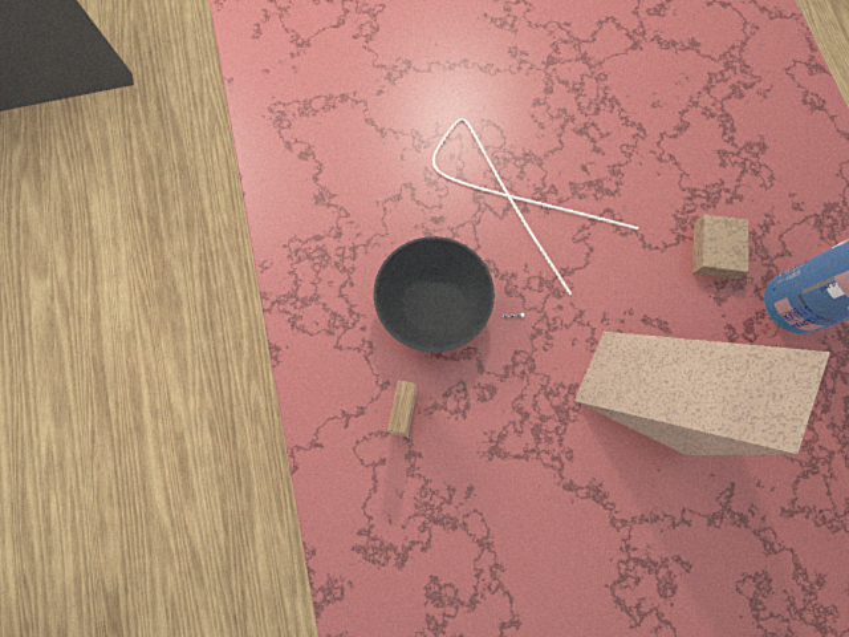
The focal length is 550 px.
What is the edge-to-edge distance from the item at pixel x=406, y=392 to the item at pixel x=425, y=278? 0.035 m
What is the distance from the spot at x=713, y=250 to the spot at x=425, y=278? 0.308 m
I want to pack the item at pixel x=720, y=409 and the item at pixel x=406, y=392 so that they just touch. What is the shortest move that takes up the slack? 0.163 m
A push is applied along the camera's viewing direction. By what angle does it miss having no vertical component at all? 76°
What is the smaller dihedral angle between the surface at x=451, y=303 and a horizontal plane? 1°
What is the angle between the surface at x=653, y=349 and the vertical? 36°
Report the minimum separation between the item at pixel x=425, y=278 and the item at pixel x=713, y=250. 0.227 m
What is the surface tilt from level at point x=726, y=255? 0°
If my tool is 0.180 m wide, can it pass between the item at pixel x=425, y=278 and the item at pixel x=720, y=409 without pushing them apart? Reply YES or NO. NO
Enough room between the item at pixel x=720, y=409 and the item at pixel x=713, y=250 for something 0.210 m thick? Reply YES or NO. NO
